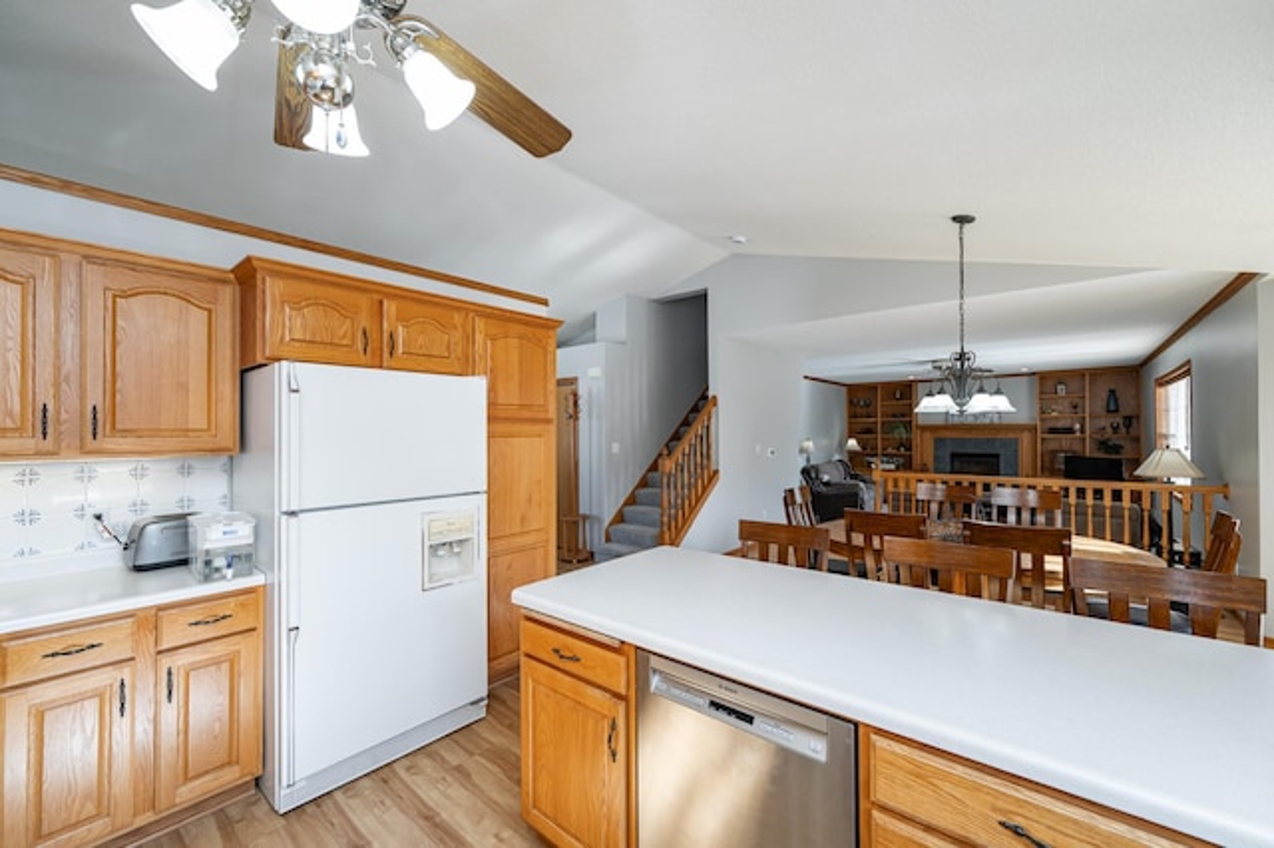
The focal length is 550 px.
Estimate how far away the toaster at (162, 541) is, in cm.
231.6
